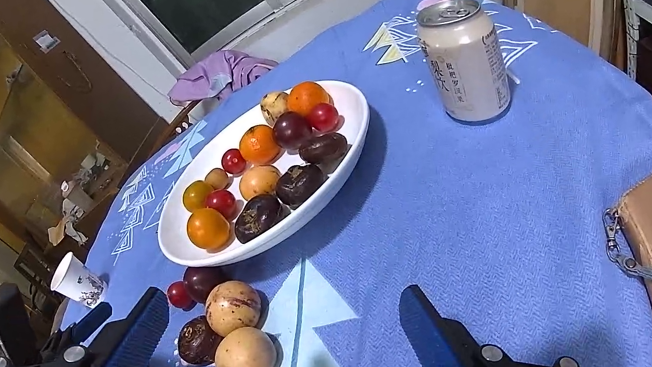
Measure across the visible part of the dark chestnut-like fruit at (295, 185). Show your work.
Physical size ≈ 4.1 cm
Edges: (280, 199), (318, 166)
Size in pixels = √((318 - 280)² + (199 - 166)²) = 50 px
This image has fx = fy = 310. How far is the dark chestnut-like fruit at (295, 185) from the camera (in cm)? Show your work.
Depth = focal length × physical size / size in pixels = 310 × 4.1 / 50 = 25.4 cm
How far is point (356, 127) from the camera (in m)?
0.28
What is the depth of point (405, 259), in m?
0.19
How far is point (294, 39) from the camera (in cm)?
122.5
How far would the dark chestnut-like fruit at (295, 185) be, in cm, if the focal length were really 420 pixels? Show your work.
Depth = focal length × physical size / size in pixels = 420 × 4.1 / 50 = 34.4 cm
